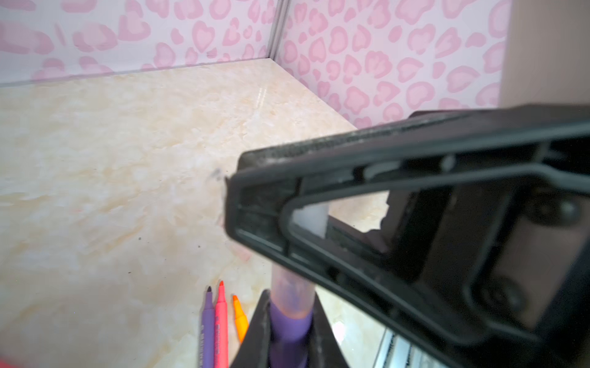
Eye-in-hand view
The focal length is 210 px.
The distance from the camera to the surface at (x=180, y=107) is 0.466 m.
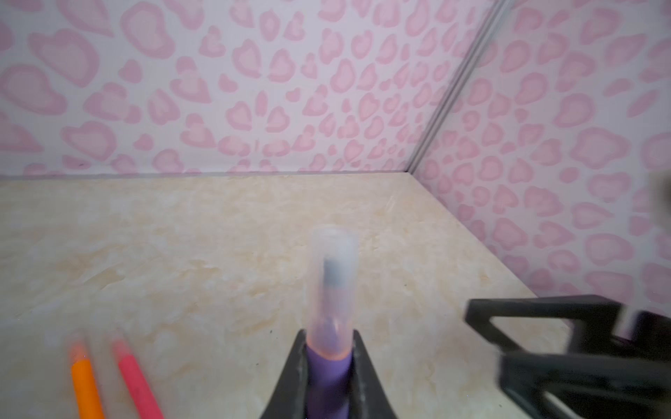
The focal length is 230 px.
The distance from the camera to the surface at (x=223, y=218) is 0.468 m.
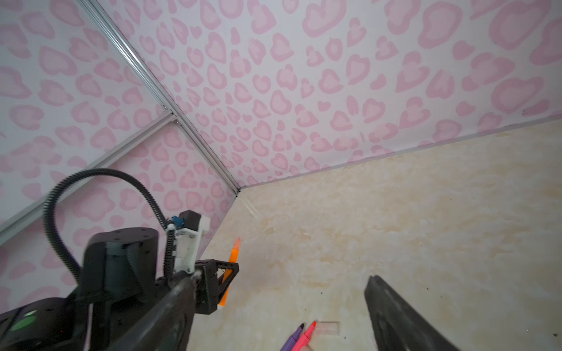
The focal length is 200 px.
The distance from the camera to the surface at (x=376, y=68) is 0.470 m.
